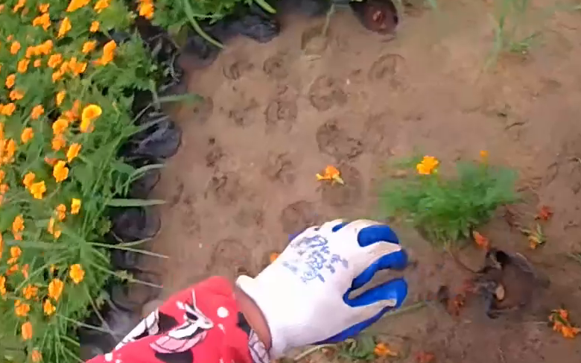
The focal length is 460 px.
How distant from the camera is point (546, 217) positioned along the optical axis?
490 millimetres

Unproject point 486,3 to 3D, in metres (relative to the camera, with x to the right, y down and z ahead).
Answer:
(0.266, -0.264, 0.578)

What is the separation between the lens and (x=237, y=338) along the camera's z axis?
0.928 feet

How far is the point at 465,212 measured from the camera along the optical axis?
17.72 inches

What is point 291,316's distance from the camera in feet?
0.983

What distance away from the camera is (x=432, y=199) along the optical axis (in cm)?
46.5

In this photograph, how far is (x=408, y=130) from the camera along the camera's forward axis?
1.982 feet

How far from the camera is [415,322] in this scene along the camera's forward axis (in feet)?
1.787

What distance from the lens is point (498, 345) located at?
0.488 metres

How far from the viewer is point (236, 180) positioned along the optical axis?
743 mm

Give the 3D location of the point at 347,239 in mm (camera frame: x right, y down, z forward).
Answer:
(42, 43, 336)

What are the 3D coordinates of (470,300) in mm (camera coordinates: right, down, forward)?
(218, 145, 515)
